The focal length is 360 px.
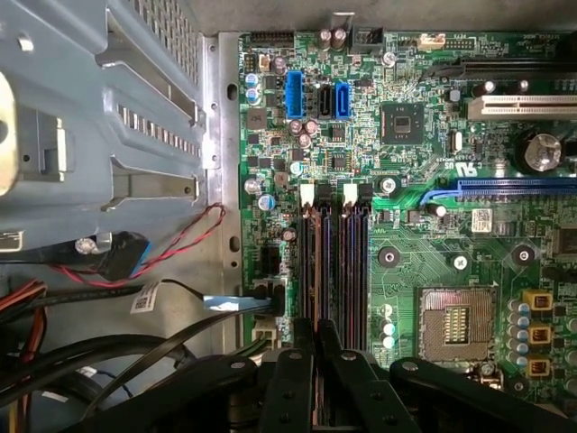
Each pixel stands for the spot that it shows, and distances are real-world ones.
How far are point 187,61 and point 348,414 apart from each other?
153 mm

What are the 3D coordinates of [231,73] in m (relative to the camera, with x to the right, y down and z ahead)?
(-0.032, -0.080, 0.194)

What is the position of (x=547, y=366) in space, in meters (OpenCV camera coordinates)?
(0.141, 0.080, 0.192)

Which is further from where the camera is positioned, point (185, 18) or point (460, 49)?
point (460, 49)

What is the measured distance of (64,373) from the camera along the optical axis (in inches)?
5.92

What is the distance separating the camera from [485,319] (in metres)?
0.195

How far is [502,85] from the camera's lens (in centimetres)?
18.3

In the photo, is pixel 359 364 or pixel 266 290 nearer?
pixel 359 364

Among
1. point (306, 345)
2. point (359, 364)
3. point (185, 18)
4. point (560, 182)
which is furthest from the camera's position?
point (560, 182)

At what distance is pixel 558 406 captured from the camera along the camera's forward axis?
0.659ft

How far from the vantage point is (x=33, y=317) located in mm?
205

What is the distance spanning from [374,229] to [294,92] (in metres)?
0.084

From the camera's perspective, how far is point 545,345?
0.198 meters

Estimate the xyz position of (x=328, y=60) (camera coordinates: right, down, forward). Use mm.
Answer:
(21, -83, 186)

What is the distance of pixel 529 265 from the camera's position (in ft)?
0.640

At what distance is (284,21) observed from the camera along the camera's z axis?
177 millimetres

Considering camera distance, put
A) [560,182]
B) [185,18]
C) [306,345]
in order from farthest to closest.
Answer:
1. [560,182]
2. [185,18]
3. [306,345]

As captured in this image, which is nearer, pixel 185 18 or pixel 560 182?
pixel 185 18

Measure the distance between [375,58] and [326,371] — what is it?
15.5 cm

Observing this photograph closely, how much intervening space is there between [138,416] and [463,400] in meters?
0.077

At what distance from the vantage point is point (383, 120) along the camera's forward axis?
0.616 feet

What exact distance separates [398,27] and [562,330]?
190 mm

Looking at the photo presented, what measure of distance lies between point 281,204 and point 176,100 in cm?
7.4
